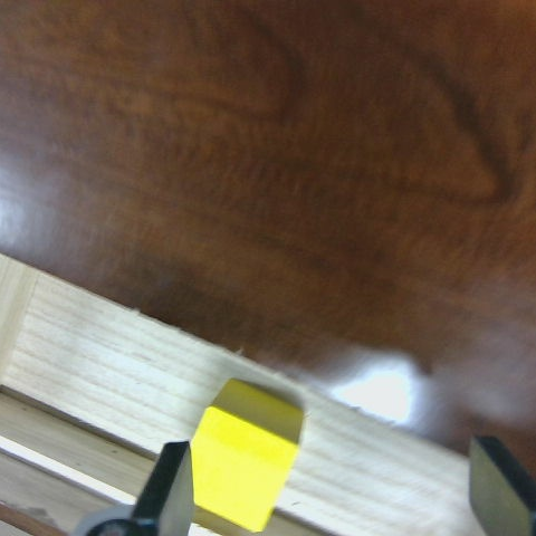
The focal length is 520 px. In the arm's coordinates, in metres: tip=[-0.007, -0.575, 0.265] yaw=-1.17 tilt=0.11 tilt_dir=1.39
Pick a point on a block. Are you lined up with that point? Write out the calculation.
Block: pixel (246, 440)
Spot straight below the gripper: (330, 403)
Gap right in the image ≈ -0.044 m
Gap up in the image ≈ -0.034 m
Image right, in the arm's axes = (cos(yaw), sin(yaw)) = (cos(-1.17), sin(-1.17)) = (0.390, -0.921)
Image up, in the arm's axes = (-sin(yaw), cos(yaw)) = (0.921, 0.390)
Move = gap right × image right + gap up × image up = -0.044 × (0.390, -0.921) + (-0.034) × (0.921, 0.390) = (-0.048, 0.027) m
New position = tip + move = (-0.007, -0.575) + (-0.048, 0.027) = (-0.055, -0.548) m
Length of the move = √((-0.048)² + 0.027²) = 0.055 m
Lined up (within 0.02 m)? 0.055 ≥ 0.02, so no
